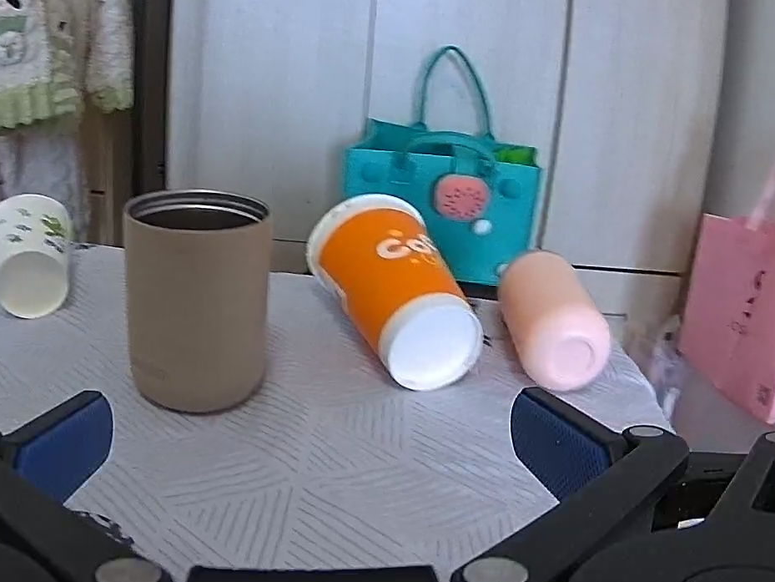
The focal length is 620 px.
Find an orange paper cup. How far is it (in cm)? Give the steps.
Pixel: (399, 291)
Edges: (353, 325), (443, 259)
Apparent span = √((443 − 353)² + (325 − 259)²) = 112 px
Physical span ≈ 6.8 cm
Depth = focal length × physical span ÷ apparent span = 620 × 6.8 ÷ 112 = 37.6 cm
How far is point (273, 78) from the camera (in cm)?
105.1
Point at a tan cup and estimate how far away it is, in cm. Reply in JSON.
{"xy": [196, 301], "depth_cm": 28.5}
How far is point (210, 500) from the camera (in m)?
0.250
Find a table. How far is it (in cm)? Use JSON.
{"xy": [344, 475], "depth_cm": 27.5}
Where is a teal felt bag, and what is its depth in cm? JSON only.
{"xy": [440, 195], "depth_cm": 87.4}
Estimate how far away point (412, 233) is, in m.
0.405
